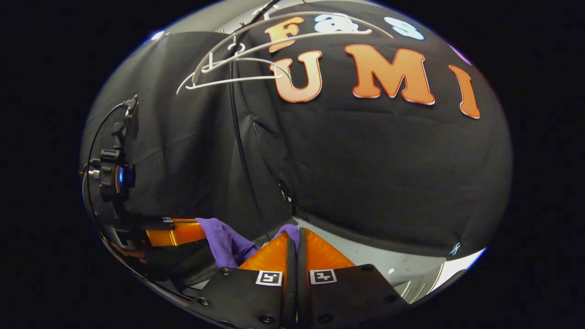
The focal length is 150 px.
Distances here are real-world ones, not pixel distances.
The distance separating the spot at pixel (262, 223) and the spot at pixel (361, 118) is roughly 109.1 cm.
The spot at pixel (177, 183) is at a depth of 69.8 cm.
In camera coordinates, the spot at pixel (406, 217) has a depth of 66.6 cm.
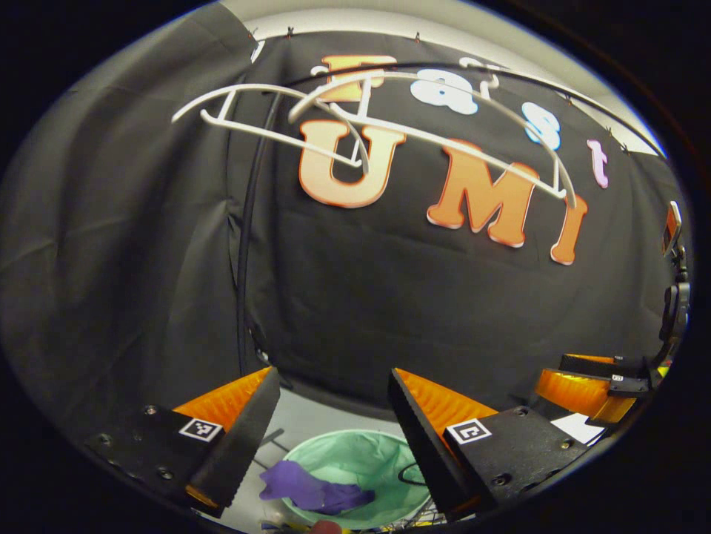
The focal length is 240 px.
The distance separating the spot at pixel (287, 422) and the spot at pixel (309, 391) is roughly 22.4 cm.
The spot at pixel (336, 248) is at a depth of 74.9 cm.
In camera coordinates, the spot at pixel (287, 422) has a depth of 89.5 cm.
